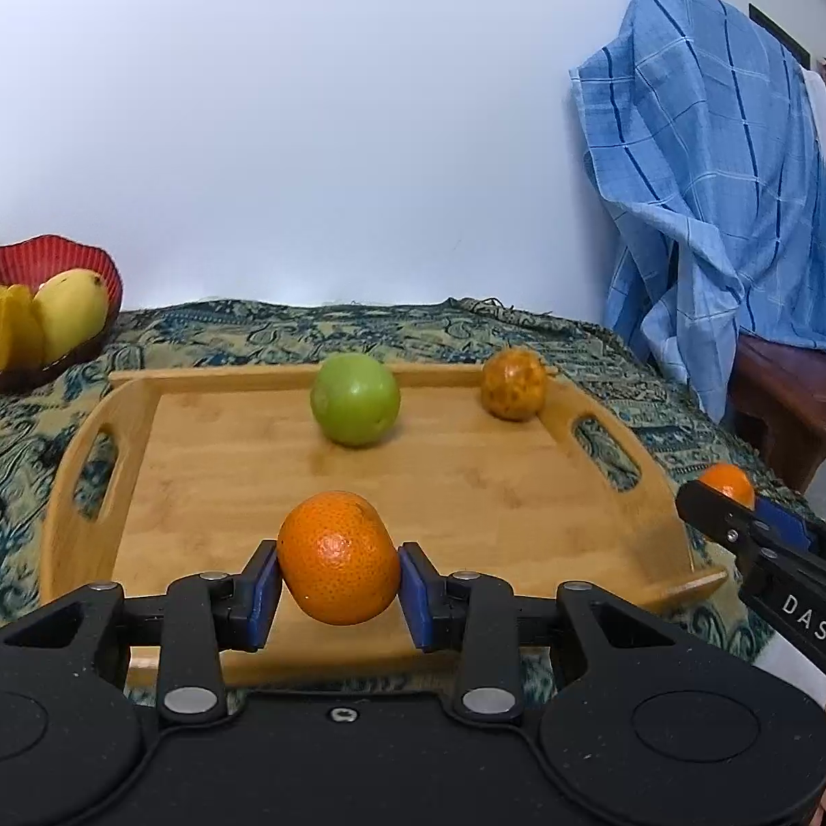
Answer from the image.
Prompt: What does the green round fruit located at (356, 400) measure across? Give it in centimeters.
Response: About 5.9 centimeters

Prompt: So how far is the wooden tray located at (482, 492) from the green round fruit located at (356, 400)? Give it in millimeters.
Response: About 100 millimeters

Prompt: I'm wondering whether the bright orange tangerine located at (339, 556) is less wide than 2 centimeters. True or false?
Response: False

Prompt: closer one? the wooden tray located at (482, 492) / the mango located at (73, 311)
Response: The wooden tray

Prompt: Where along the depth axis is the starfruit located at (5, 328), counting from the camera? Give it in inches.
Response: About 14.8 inches

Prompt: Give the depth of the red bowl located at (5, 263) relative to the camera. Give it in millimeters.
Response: About 499 millimeters

